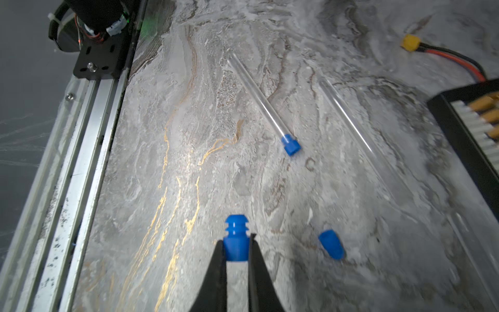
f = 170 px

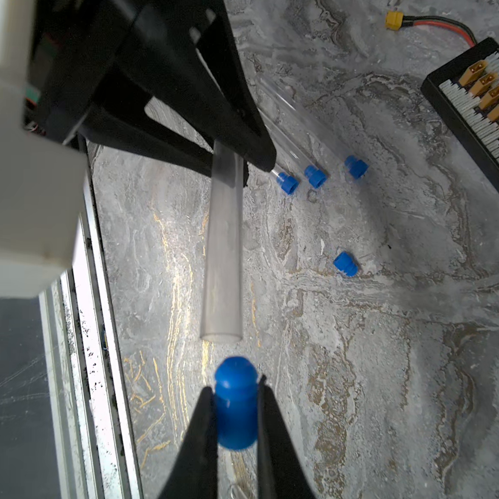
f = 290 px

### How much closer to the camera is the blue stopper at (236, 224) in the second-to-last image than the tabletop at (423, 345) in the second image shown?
16.8 cm.

